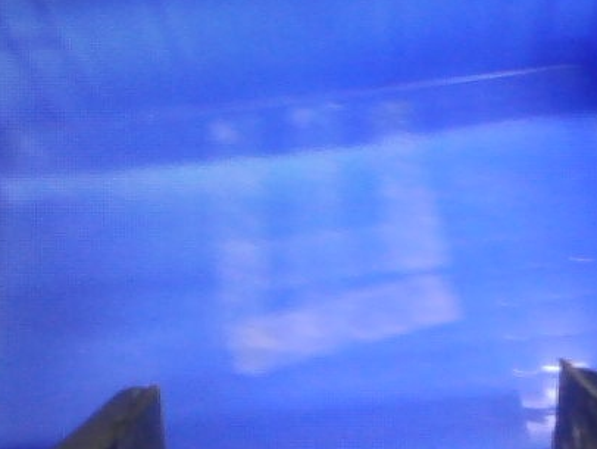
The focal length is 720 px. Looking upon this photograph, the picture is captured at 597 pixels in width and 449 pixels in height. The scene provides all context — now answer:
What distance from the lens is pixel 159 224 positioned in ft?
1.489

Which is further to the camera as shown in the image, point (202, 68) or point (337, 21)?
point (202, 68)

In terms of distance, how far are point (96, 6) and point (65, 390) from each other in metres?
0.213

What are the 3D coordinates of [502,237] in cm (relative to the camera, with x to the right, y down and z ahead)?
(11.7, 0.8, 40.7)

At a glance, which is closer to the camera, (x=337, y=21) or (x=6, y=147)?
(x=337, y=21)

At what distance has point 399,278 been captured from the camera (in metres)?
0.412

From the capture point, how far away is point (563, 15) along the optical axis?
0.423 meters

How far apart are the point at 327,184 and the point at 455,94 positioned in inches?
4.08

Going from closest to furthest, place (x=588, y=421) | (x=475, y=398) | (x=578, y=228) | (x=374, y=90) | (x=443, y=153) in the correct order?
(x=588, y=421), (x=475, y=398), (x=578, y=228), (x=443, y=153), (x=374, y=90)

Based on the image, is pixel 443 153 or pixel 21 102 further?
pixel 21 102

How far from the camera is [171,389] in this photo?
39.9 cm

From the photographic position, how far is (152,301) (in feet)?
1.415

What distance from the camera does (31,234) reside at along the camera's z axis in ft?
1.517

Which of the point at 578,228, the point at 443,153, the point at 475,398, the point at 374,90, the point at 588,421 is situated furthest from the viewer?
the point at 374,90

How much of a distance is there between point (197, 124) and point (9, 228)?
0.133m

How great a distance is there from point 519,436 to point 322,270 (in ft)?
0.470

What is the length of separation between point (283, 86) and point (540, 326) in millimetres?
219

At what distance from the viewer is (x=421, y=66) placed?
456 millimetres

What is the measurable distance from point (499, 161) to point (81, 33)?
0.256 m

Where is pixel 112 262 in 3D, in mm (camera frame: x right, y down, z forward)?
(-112, 23, 447)

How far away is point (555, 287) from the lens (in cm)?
38.6

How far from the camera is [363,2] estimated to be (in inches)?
16.26

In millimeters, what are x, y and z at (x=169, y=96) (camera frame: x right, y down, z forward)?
(-82, -82, 474)
